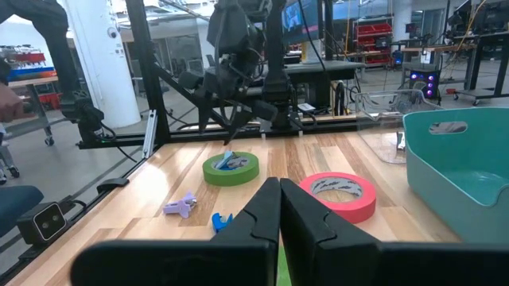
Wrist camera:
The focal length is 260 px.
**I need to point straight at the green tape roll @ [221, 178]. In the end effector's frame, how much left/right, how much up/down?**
left by 7.8 cm; down by 18.5 cm

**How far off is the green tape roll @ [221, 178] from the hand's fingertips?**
40.7 cm

